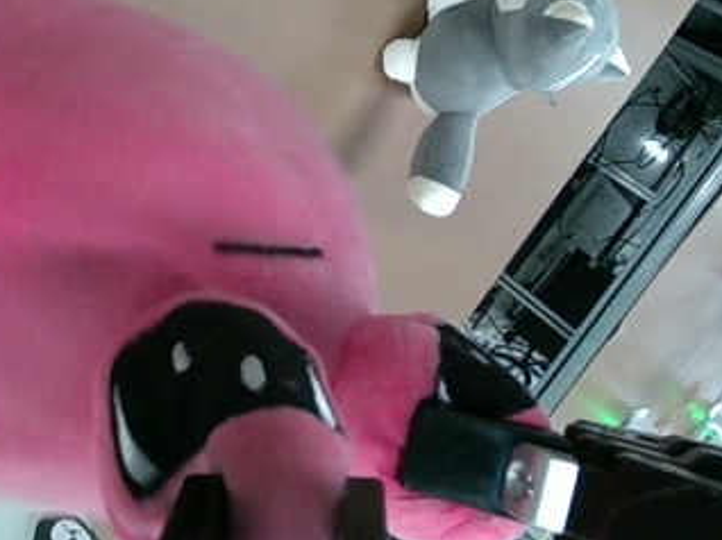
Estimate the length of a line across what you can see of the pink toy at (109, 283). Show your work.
Actual size ≈ 12.4 cm
Endpoints: (16, 490), (217, 46)
Apparent size = √((217 − 16)² + (490 − 46)²) = 487 px
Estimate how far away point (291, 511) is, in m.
0.15
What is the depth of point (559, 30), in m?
0.73
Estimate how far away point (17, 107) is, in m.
0.21
